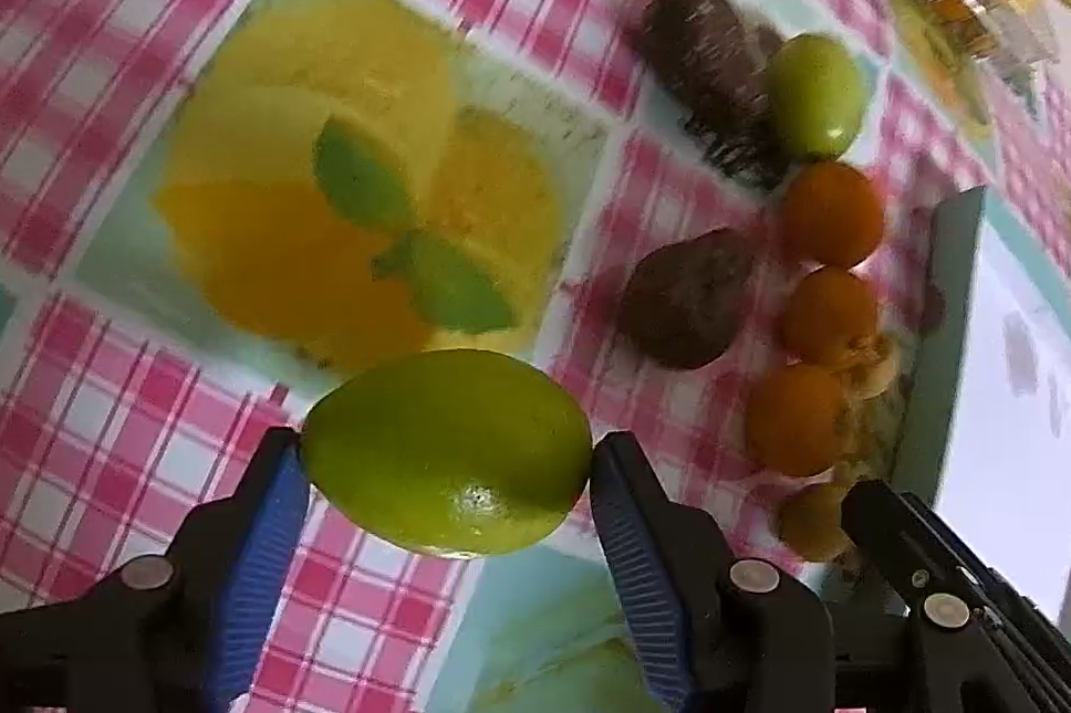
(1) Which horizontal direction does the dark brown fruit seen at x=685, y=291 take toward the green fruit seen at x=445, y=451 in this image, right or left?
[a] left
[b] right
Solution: a
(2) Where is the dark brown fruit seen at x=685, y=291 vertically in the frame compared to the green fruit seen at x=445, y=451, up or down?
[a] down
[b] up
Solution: b
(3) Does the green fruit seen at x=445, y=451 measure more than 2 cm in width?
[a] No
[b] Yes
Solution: b
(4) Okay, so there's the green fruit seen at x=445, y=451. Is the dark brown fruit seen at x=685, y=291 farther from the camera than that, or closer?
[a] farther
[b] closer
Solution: a
